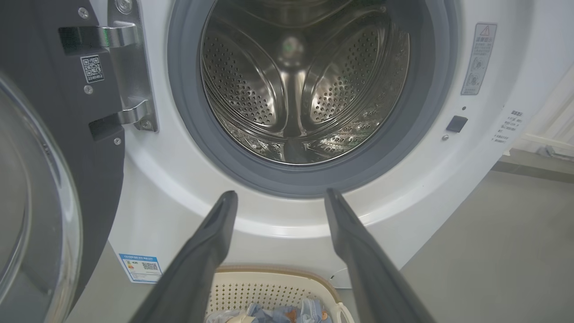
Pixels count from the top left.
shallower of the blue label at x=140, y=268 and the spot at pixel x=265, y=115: the blue label at x=140, y=268
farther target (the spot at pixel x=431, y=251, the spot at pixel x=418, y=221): the spot at pixel x=431, y=251
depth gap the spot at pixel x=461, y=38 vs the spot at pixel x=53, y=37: 10 cm
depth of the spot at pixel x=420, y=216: 37 cm
